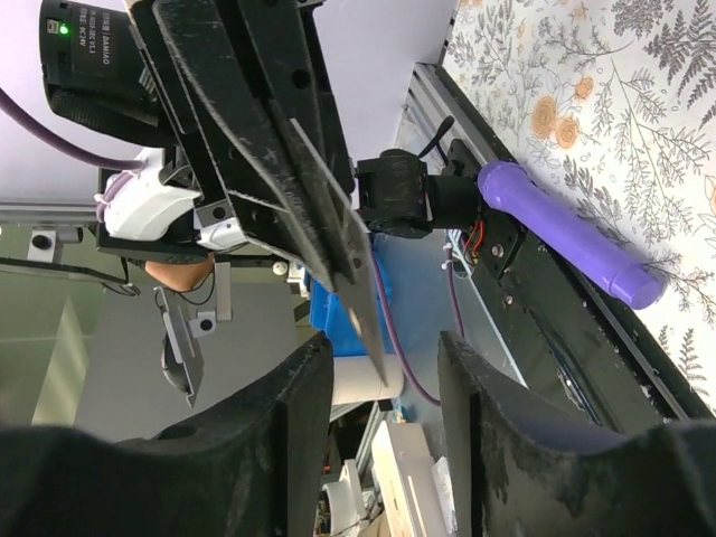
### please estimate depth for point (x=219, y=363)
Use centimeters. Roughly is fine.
Approximately 221 centimeters

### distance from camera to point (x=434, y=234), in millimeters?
Approximately 704 millimeters

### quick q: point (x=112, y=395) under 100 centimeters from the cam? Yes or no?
No

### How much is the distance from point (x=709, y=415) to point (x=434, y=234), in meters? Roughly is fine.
Approximately 0.45 meters

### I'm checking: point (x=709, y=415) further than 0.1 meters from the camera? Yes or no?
Yes

